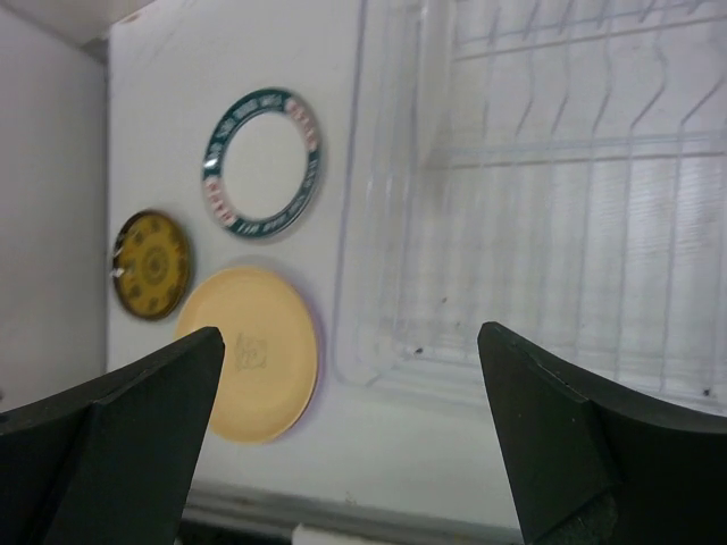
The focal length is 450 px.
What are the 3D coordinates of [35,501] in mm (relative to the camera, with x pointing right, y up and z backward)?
(-49, -33, -66)

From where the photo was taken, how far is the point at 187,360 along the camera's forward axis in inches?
4.70

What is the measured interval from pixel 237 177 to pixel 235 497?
0.389 m

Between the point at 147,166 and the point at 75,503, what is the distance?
666 mm

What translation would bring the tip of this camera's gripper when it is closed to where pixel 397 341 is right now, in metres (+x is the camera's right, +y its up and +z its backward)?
(0.037, -0.047, -0.305)

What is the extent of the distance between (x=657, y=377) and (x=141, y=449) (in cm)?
38.0

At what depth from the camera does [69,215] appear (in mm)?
725

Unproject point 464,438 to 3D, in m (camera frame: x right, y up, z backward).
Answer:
(0.092, -0.152, -0.417)

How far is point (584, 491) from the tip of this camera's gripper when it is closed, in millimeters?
86

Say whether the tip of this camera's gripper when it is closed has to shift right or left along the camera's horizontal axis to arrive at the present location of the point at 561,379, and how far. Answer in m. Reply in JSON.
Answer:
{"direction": "right", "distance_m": 0.046}

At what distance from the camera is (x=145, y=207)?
64.5cm

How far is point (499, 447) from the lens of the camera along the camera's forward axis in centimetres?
40.2

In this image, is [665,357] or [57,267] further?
[57,267]

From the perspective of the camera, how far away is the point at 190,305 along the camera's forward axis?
1.784ft

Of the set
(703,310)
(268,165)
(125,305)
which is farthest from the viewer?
(125,305)

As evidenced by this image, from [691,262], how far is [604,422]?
1.150 ft

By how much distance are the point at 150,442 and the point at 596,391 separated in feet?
0.311

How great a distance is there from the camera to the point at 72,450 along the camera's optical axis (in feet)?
0.240

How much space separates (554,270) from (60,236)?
2.384 ft

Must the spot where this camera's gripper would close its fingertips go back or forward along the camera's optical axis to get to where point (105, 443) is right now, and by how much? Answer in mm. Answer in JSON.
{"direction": "back", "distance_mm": 67}

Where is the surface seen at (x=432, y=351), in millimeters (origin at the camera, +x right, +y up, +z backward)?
(65, -73, -436)

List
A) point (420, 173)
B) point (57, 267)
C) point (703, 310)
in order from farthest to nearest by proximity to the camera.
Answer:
point (57, 267), point (420, 173), point (703, 310)

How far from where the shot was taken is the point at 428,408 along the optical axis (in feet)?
1.424

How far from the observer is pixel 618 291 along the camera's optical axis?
14.44 inches

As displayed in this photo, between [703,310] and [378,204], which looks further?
[378,204]

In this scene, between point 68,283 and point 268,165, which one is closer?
point 268,165

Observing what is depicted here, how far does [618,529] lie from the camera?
7.0cm
